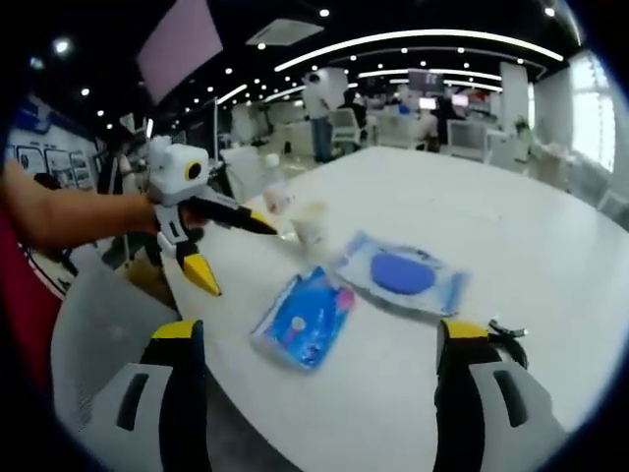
Q: How distant is the surface at (315, 155) from the surface at (284, 385)?
A. 117.6 centimeters B. 213.0 centimeters C. 698.4 centimeters D. 385.7 centimeters
A: D
Q: Could you estimate how far the surface at (423, 238) is from the camera?
A. 37.3 centimeters B. 114.1 centimeters C. 65.3 centimeters
A: A
Q: Note to self: check how much farther the surface at (315, 155) is from the camera than the surface at (357, 358).
A. 664.4 centimeters B. 349.0 centimeters C. 183.4 centimeters D. 1264.6 centimeters
A: B
Q: What's the depth to the surface at (485, 139)?
A. 50.9 centimeters B. 141.7 centimeters C. 30.5 centimeters D. 84.9 centimeters
A: B
Q: From the camera, how far is the surface at (381, 138)?
A. 253.3 centimeters B. 547.0 centimeters C. 117.3 centimeters D. 54.3 centimeters
A: A
Q: Q: distance between the surface at (381, 138) and the surface at (485, 139)?
A. 141.2 centimeters B. 198.0 centimeters
A: A
